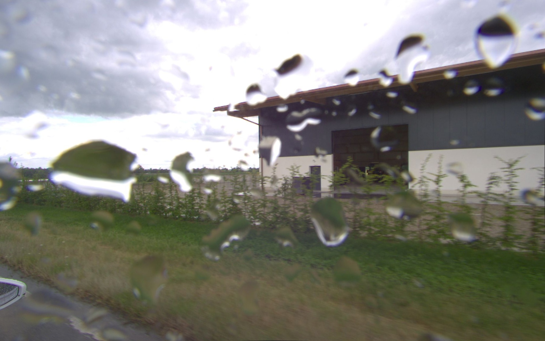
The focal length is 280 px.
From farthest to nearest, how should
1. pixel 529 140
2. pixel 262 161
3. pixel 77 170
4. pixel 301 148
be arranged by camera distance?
1. pixel 262 161
2. pixel 301 148
3. pixel 529 140
4. pixel 77 170

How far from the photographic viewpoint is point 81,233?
8250 mm

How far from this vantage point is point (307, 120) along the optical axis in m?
25.1

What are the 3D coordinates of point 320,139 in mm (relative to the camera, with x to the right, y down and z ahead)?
(4224, -3045, 24458)

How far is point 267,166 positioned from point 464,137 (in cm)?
1600

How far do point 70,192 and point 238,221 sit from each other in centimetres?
1145

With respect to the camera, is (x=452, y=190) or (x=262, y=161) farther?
(x=262, y=161)

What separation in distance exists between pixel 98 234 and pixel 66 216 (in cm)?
608

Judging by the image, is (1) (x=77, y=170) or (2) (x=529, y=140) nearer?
(1) (x=77, y=170)

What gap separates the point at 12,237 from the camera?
6.27 meters

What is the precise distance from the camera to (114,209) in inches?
490

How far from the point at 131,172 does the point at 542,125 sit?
23.1 meters

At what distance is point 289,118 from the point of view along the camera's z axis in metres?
25.9

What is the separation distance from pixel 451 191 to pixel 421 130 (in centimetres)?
464

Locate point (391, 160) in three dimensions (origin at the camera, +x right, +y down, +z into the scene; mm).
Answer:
(17719, -2150, 41558)

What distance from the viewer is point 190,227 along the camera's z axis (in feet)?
29.2

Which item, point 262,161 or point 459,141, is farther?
point 262,161

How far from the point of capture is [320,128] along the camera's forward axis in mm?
24476

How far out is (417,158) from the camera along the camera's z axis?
20566mm

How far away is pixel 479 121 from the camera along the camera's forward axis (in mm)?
18621

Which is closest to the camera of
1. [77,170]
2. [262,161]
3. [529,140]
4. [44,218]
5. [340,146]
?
[44,218]

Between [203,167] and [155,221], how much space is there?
258 cm

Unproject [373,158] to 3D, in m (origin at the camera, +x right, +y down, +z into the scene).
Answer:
(15.64, -2.60, 43.11)
